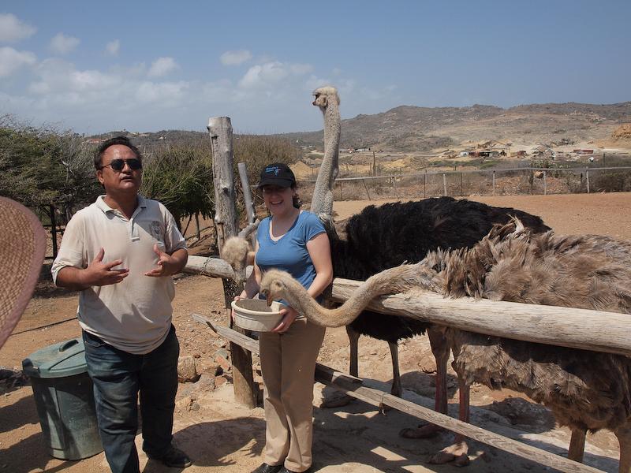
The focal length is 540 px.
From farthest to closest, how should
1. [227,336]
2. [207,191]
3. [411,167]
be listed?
[411,167] > [207,191] > [227,336]

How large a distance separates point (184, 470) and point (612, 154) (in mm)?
34162

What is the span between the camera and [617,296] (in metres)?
2.22

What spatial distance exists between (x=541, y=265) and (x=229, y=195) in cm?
276

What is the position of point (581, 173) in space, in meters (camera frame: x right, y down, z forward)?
(9.65, -2.30, 19.41)

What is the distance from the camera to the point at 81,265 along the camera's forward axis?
8.66 ft

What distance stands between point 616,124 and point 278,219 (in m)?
66.9

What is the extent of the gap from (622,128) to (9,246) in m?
45.5

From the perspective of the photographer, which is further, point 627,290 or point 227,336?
point 227,336

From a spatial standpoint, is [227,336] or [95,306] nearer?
[95,306]

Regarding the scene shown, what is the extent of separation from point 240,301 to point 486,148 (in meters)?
47.2

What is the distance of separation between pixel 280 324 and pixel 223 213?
2146mm

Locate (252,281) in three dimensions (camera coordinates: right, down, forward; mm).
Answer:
(-365, 257, 3080)

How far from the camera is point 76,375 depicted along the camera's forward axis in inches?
131

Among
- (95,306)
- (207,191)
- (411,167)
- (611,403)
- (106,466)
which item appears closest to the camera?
(611,403)

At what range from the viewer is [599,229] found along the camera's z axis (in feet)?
36.4

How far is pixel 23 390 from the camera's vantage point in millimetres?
4539

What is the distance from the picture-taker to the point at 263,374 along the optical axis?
9.74 feet

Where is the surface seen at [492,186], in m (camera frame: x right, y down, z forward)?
(6.71, -1.90, 20.27)

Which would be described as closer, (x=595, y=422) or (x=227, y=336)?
(x=595, y=422)

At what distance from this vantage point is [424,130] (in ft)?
259

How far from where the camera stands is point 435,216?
353 cm

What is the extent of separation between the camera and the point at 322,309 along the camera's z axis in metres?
2.59
